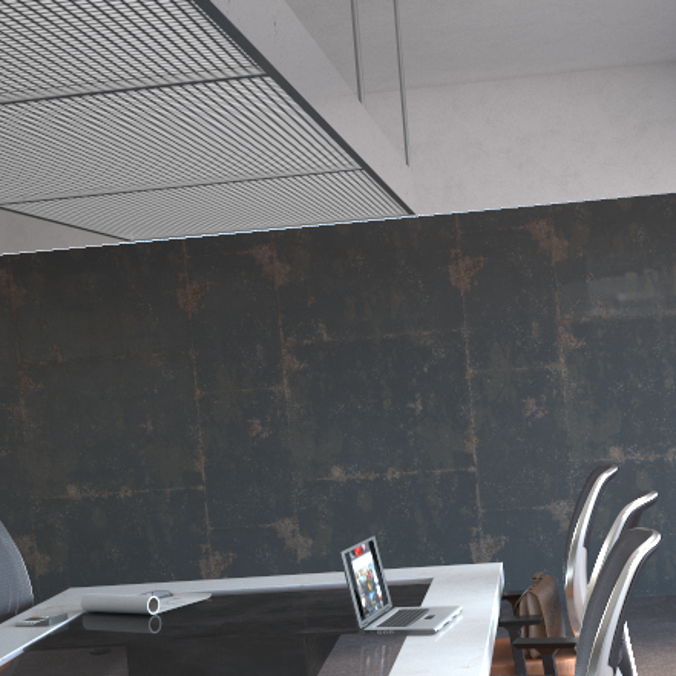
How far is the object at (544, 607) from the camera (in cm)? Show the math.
Edges: (540, 571), (540, 637)
Real span: about 25.6 cm
Apparent span = 637 - 571 = 66 px
Focal length: about 1360 px
Depth = focal length * real span / apparent span = 1360 * 25.6 / 66 = 527.5 cm
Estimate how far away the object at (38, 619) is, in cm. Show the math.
Edges: (14, 624), (69, 618)
Real span: about 20.8 cm
Apparent span = sqrt((69 - 14)^2 + (624 - 618)^2) = 55 px
Depth = focal length * real span / apparent span = 1360 * 20.8 / 55 = 514.3 cm
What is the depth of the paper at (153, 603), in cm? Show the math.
Edges: (81, 598), (208, 598)
Real span: about 50.6 cm
Apparent span = 208 - 81 = 127 px
Depth = focal length * real span / apparent span = 1360 * 50.6 / 127 = 541.9 cm
